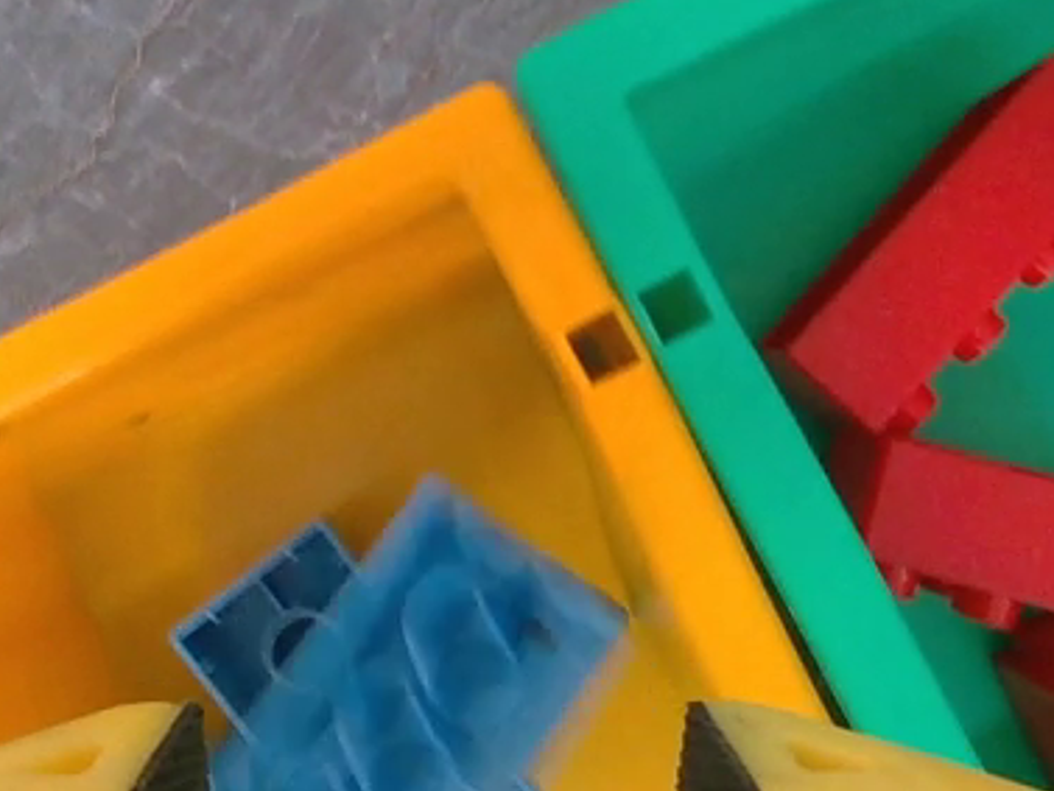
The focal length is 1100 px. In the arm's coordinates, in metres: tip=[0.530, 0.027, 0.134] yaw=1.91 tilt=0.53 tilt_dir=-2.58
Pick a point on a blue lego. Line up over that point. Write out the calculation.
Blue lego: at (401, 714)
Spot straight below the gripper: (494, 625)
Error right in the picture: about -0.013 m
Error up in the picture: about -0.012 m
Picture right, in the arm's axes = (cos(yaw), sin(yaw)) = (cos(1.91), sin(1.91)) = (-0.333, 0.943)
Picture up, in the arm's axes = (-sin(yaw), cos(yaw)) = (-0.943, -0.333)
Move = error right * picture right + error up * picture up = -0.013 * (-0.333, 0.943) + (-0.012) * (-0.943, -0.333) = (0.016, -0.008) m
New position = tip + move = (0.530, 0.027) + (0.016, -0.008) = (0.546, 0.019) m
Distance to move = sqrt(0.016^2 + (-0.008)^2) = 0.018 m
Lined up before moving (within 0.02 m)? 0.018 < 0.02, so yes
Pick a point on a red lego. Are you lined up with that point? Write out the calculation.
Red lego: at (977, 222)
Spot straight below the gripper: (494, 625)
Error right in the picture: about 0.072 m
Error up in the picture: about 0.057 m
Picture right, in the arm's axes = (cos(yaw), sin(yaw)) = (cos(1.91), sin(1.91)) = (-0.333, 0.943)
Picture up, in the arm's axes = (-sin(yaw), cos(yaw)) = (-0.943, -0.333)
Move = error right * picture right + error up * picture up = 0.072 * (-0.333, 0.943) + 0.057 * (-0.943, -0.333) = (-0.078, 0.049) m
New position = tip + move = (0.530, 0.027) + (-0.078, 0.049) = (0.452, 0.076) m
Distance to move = sqrt((-0.078)^2 + 0.049^2) = 0.092 m
Lined up (within 0.02 m)? 0.092 >= 0.02, so no
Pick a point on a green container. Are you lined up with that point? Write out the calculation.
Green container: at (910, 20)
Spot straight below the gripper: (494, 625)
Error right in the picture: about 0.060 m
Error up in the picture: about 0.085 m
Picture right, in the arm's axes = (cos(yaw), sin(yaw)) = (cos(1.91), sin(1.91)) = (-0.333, 0.943)
Picture up, in the arm's axes = (-sin(yaw), cos(yaw)) = (-0.943, -0.333)
Move = error right * picture right + error up * picture up = 0.060 * (-0.333, 0.943) + 0.085 * (-0.943, -0.333) = (-0.100, 0.028) m
New position = tip + move = (0.530, 0.027) + (-0.100, 0.028) = (0.430, 0.055) m
Distance to move = sqrt((-0.100)^2 + 0.028^2) = 0.104 m
Lined up (within 0.02 m)? 0.104 >= 0.02, so no
